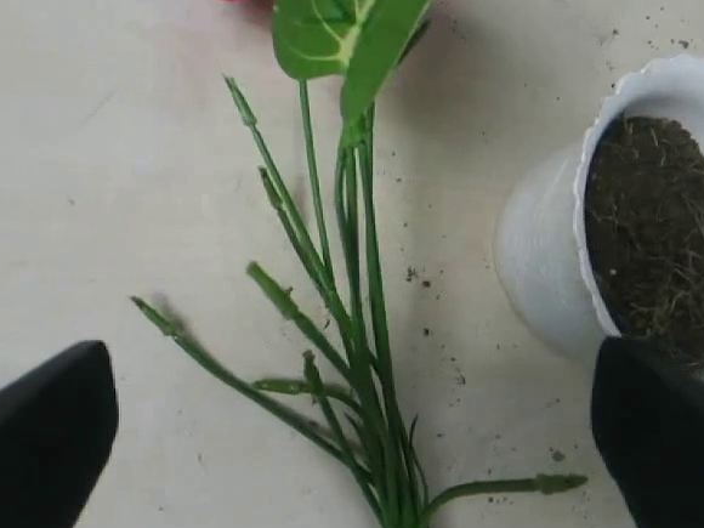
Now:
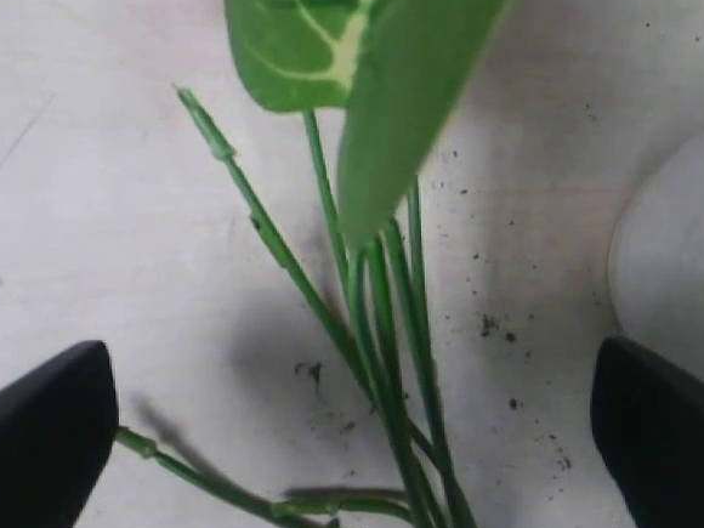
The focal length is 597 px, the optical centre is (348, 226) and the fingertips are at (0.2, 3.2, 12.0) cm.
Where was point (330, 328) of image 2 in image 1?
[305, 256]
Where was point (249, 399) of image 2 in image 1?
[239, 306]
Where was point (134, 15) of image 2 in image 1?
[186, 37]
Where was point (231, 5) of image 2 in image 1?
[277, 22]
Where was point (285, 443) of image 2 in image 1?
[262, 342]
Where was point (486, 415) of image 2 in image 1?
[407, 337]
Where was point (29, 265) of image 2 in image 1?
[95, 193]
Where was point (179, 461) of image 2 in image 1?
[189, 342]
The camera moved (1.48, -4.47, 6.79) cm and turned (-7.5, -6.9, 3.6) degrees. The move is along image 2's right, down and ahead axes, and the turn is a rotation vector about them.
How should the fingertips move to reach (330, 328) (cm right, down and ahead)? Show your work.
Match in image 1: (305, 256)
Lens distortion: small
With the camera's turn undone = (305, 256) rotated by (7.5, 6.9, -3.6) degrees = (377, 178)
Disparity in y = 178 - 328 = -150 px
Pixels from centre = 178 - 226 = -48 px
Depth = (focal length * move down - pixels from centre * move ahead) / disparity = (597 * (-4.47) - (-48) * 6.79) / (-150) = (-2668.59 - (-325.92)) / (-150) = -2342.67 / (-150) = 15.6 cm
Right of the camera = (x - centre x) * depth / focal length = (330 - 348) * 15.6 / 597 = -0.5 cm
Down from the camera = (y - centre y) * depth / focal length = (328 - 226) * 15.6 / 597 = 2.7 cm
From the fingertips = (right, down, depth) - fingertips = (-0.5, 2.7, 15.6) - (0.2, 3.2, 12.0) = (-0.7, -0.5, 3.6) cm
Would closing now pinch that exact spot? no
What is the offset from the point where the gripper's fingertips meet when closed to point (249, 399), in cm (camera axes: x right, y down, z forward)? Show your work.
Match in image 1: (239, 306)
Lens distortion: small
With the camera's turn undone = (239, 306) rotated by (7.5, 6.9, -3.6) degrees = (315, 231)
Disparity in y = 231 - 399 = -168 px
Pixels from centre = 231 - 226 = 5 px
Depth = (focal length * move down - pixels from centre * move ahead) / disparity = (597 * (-4.47) - 5 * 6.79) / (-168) = (-2668.59 - 33.95) / (-168) = -2702.54 / (-168) = 16.1 cm
Right of the camera = (x - centre x) * depth / focal length = (249 - 348) * 16.1 / 597 = -2.7 cm
Down from the camera = (y - centre y) * depth / focal length = (399 - 226) * 16.1 / 597 = 4.7 cm
From the fingertips = (right, down, depth) - fingertips = (-2.7, 4.7, 16.1) - (0.2, 3.2, 12.0) = (-2.9, 1.5, 4.1) cm
Would closing now pinch that exact spot? no
